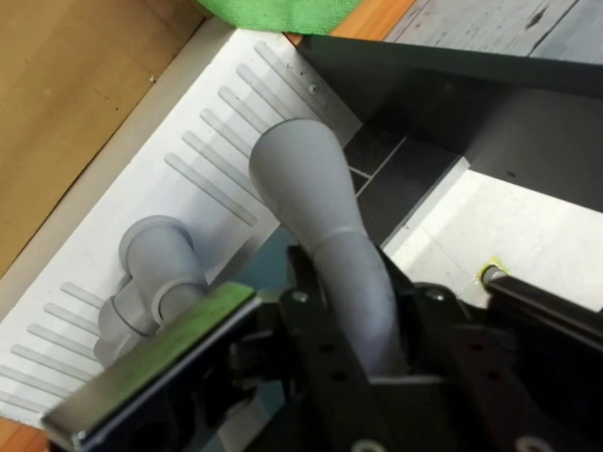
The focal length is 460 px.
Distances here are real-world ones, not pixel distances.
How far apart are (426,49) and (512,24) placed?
72 mm

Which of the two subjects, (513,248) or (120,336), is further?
(513,248)

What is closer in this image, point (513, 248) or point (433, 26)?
point (433, 26)

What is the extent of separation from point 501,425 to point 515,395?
0.010 meters

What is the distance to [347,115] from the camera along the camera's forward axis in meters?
0.340

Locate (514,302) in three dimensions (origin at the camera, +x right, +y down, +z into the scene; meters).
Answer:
(0.054, 0.020, 0.124)

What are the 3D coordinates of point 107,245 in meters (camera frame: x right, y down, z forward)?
(-0.134, 0.014, 0.308)

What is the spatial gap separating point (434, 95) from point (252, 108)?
0.427 feet

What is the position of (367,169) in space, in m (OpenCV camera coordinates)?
(0.044, -0.038, 0.315)

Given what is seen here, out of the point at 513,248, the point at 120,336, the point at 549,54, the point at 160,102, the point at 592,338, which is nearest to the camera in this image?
the point at 592,338

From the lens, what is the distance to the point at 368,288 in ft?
0.443

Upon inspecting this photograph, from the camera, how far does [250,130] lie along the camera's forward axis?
0.316 meters

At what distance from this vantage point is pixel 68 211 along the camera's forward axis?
0.337 meters

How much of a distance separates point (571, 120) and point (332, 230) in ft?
0.307

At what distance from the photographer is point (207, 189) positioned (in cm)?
31.9

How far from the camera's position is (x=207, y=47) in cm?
31.4

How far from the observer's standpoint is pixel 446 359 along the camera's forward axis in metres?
0.096

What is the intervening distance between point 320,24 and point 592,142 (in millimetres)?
185

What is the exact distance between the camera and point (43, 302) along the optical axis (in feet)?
0.992

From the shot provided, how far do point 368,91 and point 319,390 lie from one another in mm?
230

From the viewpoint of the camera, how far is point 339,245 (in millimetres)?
149

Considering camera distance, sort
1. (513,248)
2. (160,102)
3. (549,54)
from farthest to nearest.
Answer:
(513,248) → (160,102) → (549,54)

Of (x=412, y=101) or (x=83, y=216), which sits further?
(x=83, y=216)
